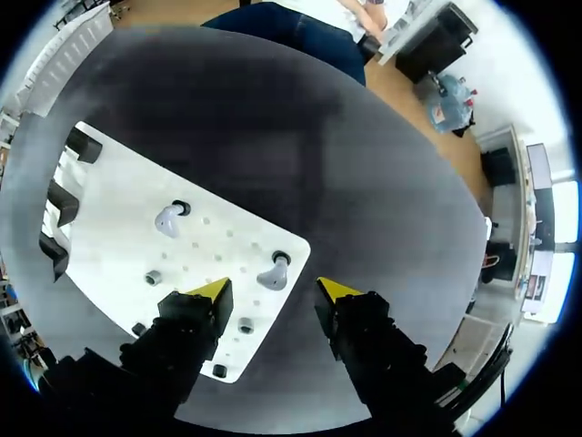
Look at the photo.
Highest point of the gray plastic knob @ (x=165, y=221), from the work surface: 0.041 m
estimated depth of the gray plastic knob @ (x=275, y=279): 0.109 m
